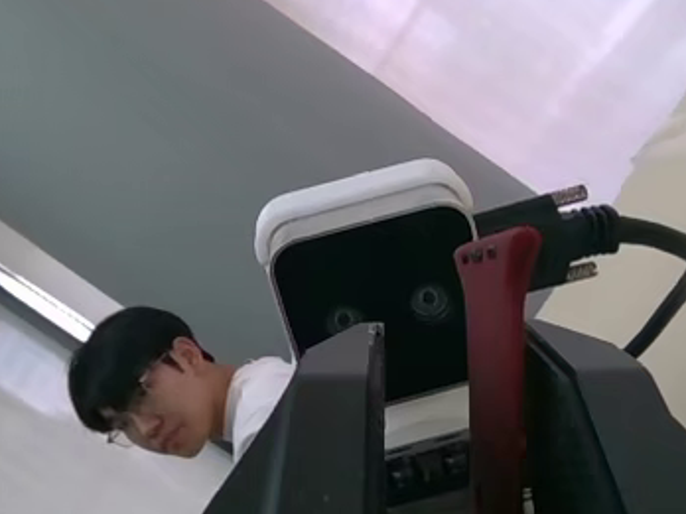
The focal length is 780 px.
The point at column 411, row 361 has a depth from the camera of 16.5 cm.
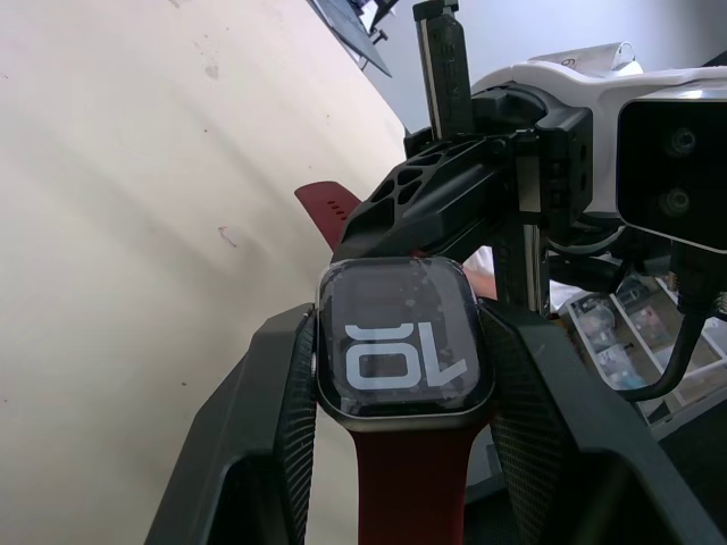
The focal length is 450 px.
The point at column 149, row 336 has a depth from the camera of 12.9 cm.
